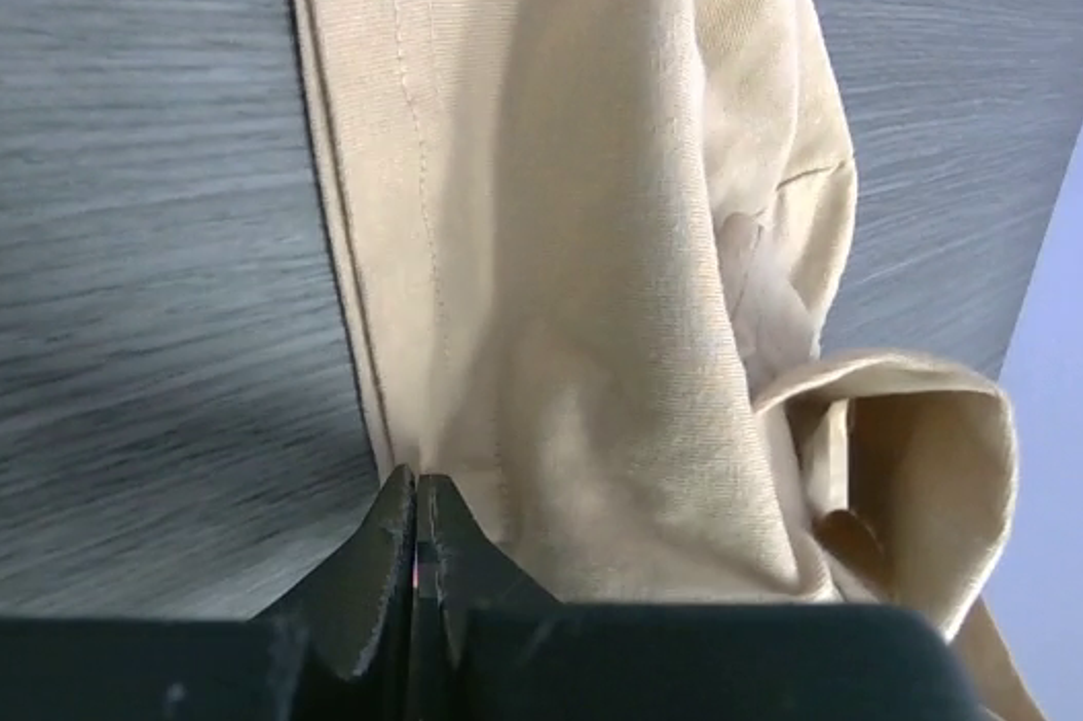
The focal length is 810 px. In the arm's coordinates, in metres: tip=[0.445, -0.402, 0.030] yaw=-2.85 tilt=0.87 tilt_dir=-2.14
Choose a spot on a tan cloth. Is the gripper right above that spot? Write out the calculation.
Tan cloth: pixel (580, 124)
Going straight down, the gripper lands at: (397, 472)
Gap right in the image ≈ 0.023 m
Gap up in the image ≈ 0.064 m
Image right, in the arm's axes = (cos(yaw), sin(yaw)) = (cos(-2.85), sin(-2.85)) = (-0.958, -0.287)
Image up, in the arm's axes = (-sin(yaw), cos(yaw)) = (0.287, -0.958)
Move = gap right * image right + gap up * image up = 0.023 * (-0.958, -0.287) + 0.064 * (0.287, -0.958) = (-0.004, -0.068) m
Target = tip + move = (0.445, -0.402) + (-0.004, -0.068) = (0.441, -0.470) m
Length of the move = sqrt((-0.004)^2 + (-0.068)^2) = 0.068 m
Lined up (within 0.02 m)? 0.068 >= 0.02, so no
